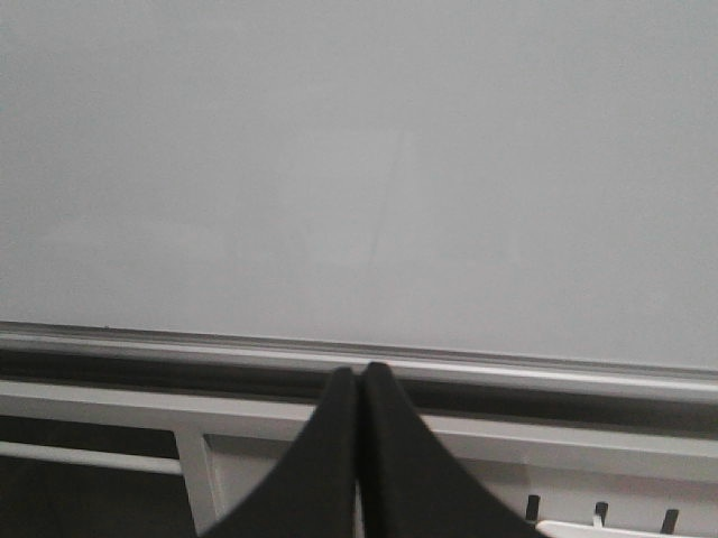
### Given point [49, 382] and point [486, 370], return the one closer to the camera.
point [486, 370]

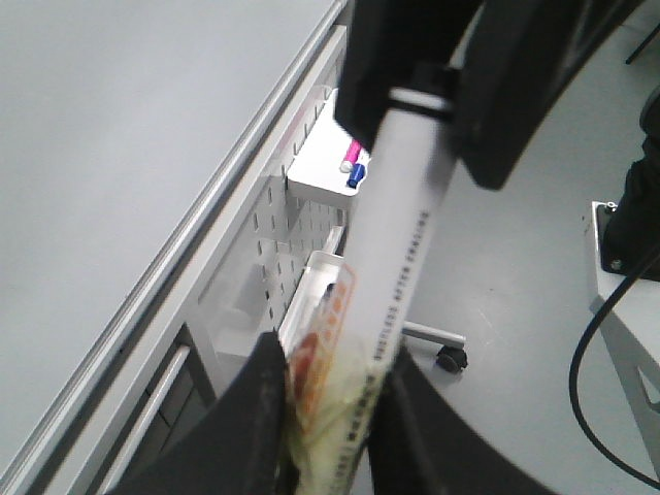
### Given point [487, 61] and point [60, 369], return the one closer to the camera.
point [487, 61]

